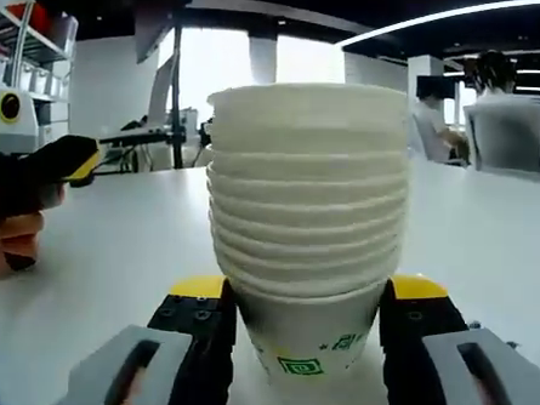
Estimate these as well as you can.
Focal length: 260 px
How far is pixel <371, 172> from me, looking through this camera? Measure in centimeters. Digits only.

6.1

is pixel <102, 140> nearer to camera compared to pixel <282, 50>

yes

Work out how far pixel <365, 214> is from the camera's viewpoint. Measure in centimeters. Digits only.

6.4

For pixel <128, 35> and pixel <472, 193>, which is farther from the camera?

pixel <128, 35>

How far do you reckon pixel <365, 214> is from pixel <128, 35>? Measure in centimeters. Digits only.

535.7

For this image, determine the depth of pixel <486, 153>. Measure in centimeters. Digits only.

83.8

